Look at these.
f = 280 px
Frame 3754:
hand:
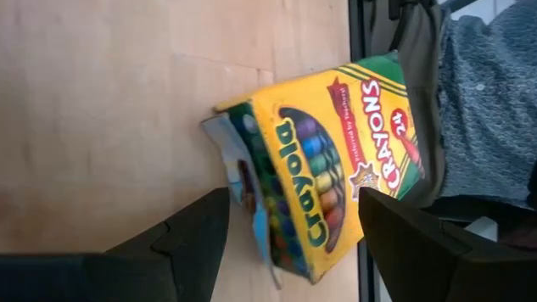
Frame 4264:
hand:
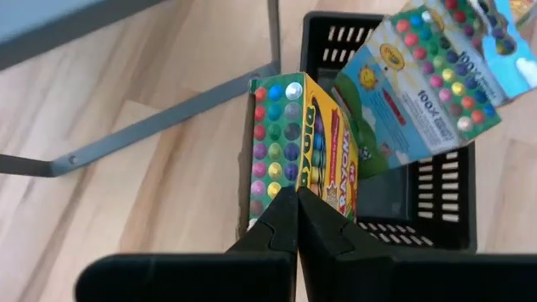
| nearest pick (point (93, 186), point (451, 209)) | Point (451, 209). |
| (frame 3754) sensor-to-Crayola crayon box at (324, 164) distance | 10.6 cm. |
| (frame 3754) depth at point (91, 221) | 8.2 cm. |
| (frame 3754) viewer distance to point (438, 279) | 6.3 cm. |
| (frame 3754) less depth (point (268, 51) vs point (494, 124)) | Point (268, 51). |
